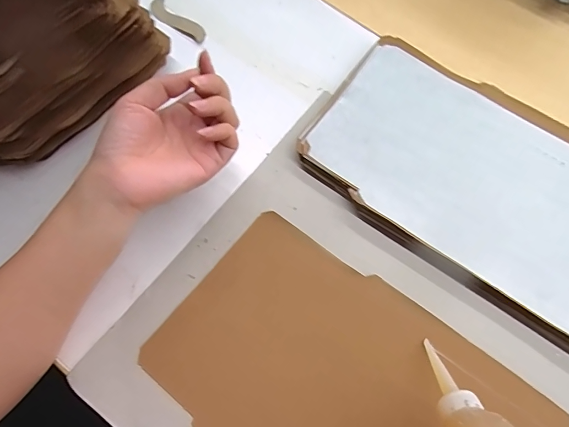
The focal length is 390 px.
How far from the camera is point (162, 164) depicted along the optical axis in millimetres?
292

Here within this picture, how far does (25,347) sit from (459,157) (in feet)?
1.315

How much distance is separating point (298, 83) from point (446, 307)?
269mm

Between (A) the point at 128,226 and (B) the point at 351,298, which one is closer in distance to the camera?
(A) the point at 128,226

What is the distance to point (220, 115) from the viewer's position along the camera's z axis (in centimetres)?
31.9

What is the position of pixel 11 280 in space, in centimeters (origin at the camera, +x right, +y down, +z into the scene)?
(-19.0, 4.7, 26.9)

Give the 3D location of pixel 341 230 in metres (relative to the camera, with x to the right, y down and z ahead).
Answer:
(0.053, 0.016, 0.365)

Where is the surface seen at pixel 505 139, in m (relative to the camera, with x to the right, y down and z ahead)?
(0.220, -0.073, 0.395)

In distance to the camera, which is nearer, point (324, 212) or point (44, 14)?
point (44, 14)

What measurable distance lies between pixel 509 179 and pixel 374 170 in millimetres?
131

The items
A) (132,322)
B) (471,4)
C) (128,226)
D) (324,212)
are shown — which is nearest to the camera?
(128,226)

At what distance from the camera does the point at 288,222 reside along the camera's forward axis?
368 mm

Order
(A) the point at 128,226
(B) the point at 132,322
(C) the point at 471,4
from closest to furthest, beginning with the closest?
(A) the point at 128,226 → (B) the point at 132,322 → (C) the point at 471,4

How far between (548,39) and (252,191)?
0.381 meters

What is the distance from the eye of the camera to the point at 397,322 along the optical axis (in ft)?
1.116

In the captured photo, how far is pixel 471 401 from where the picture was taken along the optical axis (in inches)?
10.45

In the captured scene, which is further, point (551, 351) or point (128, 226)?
point (551, 351)

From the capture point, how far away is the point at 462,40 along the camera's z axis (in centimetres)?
45.0

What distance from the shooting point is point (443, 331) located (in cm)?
32.8

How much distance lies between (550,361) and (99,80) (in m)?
0.466

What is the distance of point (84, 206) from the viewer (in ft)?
0.899

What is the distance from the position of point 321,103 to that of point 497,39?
221 millimetres

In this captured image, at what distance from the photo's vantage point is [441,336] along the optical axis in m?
0.328
